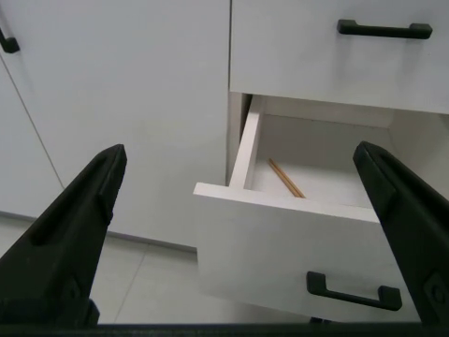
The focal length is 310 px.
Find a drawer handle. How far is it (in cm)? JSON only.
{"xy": [418, 32], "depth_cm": 34.7}
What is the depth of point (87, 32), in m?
0.444
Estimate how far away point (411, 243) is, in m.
0.094
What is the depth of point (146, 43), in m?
0.436
